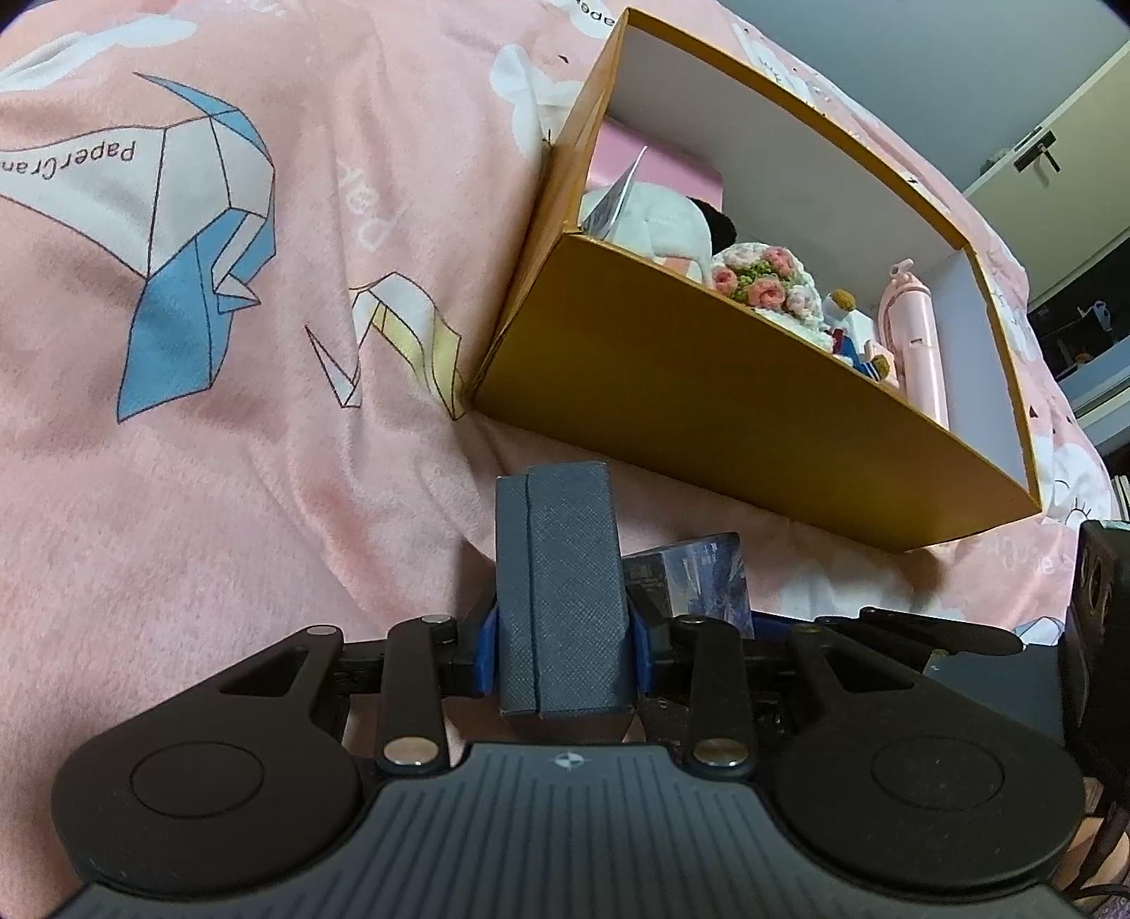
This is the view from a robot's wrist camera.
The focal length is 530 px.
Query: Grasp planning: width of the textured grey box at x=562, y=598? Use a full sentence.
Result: Measured across, the textured grey box at x=562, y=598 comes to 0.031 m.
